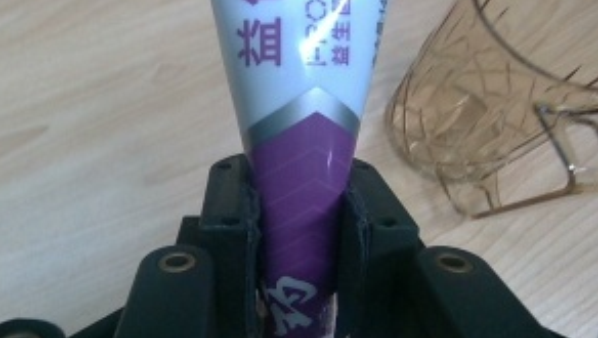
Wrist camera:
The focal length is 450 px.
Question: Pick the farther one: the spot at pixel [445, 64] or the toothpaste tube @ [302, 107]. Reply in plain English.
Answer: The spot at pixel [445, 64] lies farther out.

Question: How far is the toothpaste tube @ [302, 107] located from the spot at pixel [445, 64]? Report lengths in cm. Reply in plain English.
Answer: The distance is about 14.6 centimeters.

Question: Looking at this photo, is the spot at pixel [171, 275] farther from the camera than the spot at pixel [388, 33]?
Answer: no

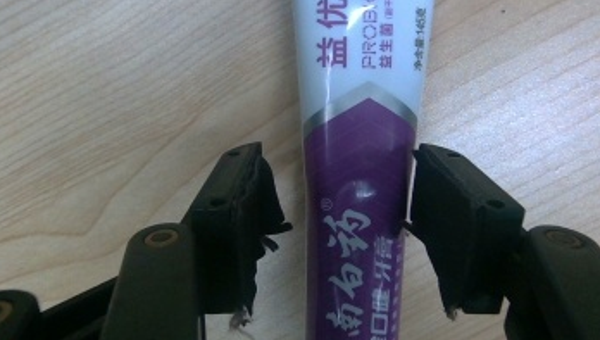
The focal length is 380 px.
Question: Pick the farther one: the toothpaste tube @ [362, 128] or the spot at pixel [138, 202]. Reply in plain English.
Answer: The spot at pixel [138, 202] lies farther out.

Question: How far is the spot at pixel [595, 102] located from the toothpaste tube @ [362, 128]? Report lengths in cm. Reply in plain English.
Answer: The distance is about 7.8 centimeters.

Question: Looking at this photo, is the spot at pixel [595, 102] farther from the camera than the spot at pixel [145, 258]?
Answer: yes

